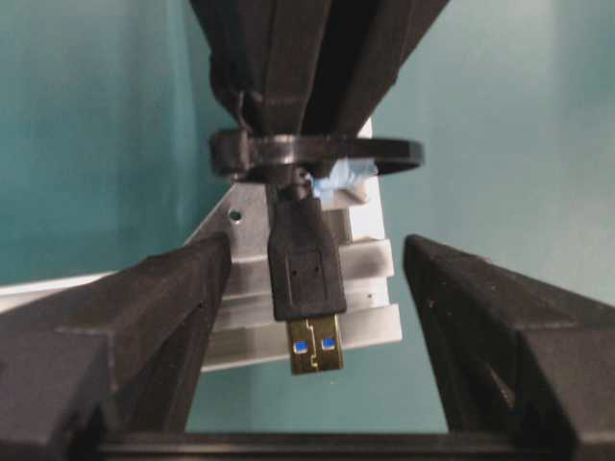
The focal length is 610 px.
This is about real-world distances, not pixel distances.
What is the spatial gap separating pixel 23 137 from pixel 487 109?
156 millimetres

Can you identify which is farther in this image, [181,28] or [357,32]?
[181,28]

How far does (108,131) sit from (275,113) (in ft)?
0.32

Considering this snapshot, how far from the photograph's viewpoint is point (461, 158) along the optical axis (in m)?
0.21

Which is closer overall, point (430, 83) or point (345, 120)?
point (345, 120)

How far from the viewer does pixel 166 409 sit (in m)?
0.12

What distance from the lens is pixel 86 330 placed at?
0.302ft

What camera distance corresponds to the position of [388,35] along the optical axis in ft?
0.37

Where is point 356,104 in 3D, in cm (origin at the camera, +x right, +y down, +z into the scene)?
(1.2, -2.5, 12.6)

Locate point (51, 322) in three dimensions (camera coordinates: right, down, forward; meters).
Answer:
(-0.038, 0.015, 0.094)

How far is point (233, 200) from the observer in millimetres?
176

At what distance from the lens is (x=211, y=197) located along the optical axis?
0.656 ft

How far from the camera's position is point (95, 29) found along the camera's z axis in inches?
7.73

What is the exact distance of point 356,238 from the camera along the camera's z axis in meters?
0.18

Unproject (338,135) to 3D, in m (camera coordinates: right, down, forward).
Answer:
(0.008, -0.017, 0.117)

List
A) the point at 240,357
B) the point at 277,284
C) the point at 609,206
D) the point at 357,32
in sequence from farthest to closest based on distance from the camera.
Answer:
the point at 609,206
the point at 240,357
the point at 277,284
the point at 357,32

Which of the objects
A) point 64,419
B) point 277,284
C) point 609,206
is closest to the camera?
point 64,419

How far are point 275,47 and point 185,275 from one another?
5.0 cm

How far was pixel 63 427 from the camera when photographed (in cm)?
7.6

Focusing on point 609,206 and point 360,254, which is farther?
point 609,206

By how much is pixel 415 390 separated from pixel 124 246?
0.11 m

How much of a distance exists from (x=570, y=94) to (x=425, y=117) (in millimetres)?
56

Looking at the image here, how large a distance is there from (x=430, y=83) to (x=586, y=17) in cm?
6.6
